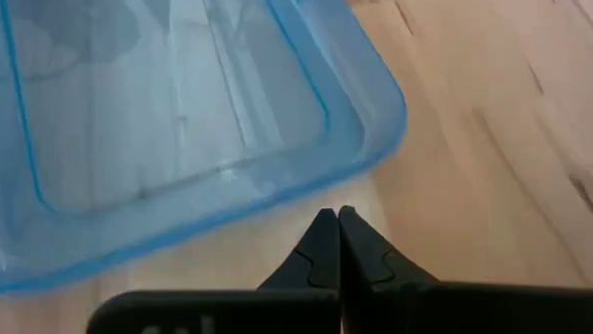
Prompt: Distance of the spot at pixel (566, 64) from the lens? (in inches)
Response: The depth is 6.0 in.

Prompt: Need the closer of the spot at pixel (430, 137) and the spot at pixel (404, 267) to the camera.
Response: It looks like the spot at pixel (404, 267) is nearer.

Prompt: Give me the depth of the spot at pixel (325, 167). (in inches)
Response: Roughly 5.1 in.

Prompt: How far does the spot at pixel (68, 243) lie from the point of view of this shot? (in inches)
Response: It's 4.5 in away.

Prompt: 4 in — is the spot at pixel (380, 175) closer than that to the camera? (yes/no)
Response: No.

